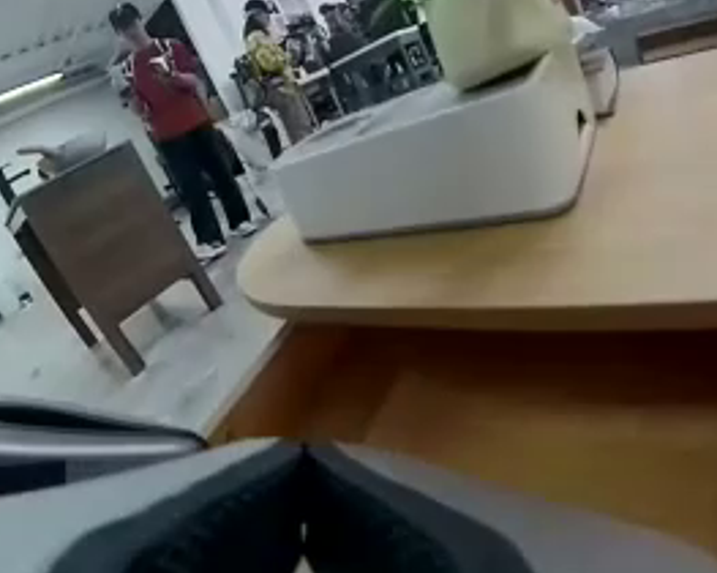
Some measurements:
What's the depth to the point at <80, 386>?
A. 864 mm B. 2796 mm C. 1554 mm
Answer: C
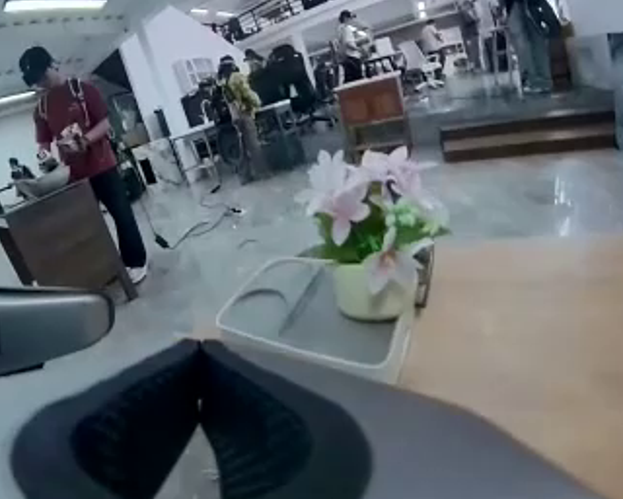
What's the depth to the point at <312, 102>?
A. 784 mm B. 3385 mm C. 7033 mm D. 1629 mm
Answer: B
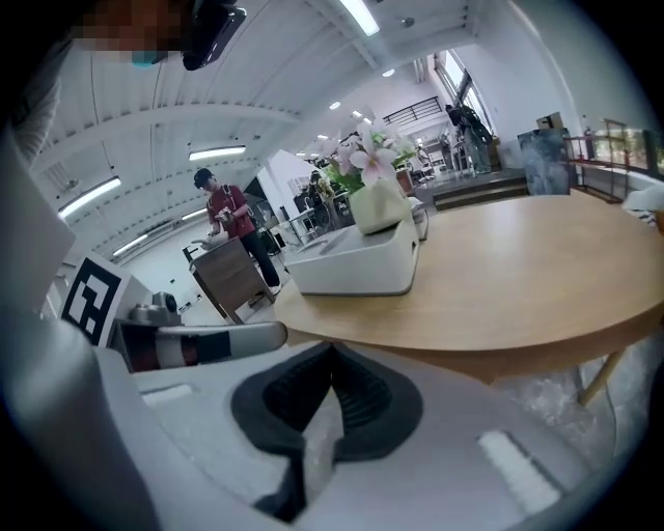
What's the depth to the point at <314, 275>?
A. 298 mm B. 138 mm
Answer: A
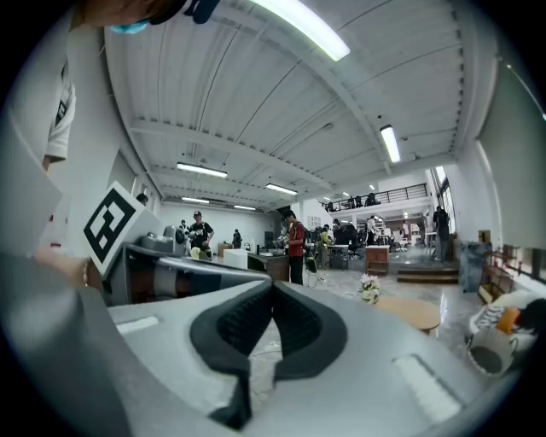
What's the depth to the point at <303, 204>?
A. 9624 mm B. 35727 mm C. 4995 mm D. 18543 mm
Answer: C
